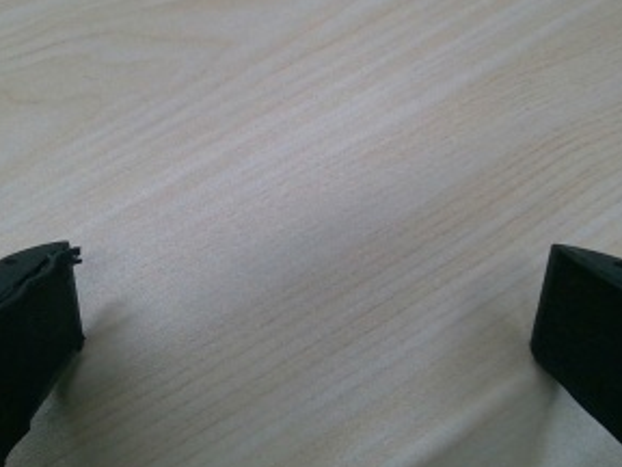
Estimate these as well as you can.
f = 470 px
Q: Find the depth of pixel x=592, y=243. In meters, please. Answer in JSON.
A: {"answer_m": 0.114}
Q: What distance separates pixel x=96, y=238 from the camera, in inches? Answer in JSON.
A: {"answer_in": 4.1}
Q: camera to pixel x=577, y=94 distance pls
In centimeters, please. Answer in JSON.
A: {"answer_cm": 13.5}
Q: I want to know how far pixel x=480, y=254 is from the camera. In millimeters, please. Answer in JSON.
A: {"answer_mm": 111}
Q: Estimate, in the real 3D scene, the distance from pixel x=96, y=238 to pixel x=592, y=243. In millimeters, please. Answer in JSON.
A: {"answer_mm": 115}
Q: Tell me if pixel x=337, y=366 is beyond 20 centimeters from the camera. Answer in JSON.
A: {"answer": false}
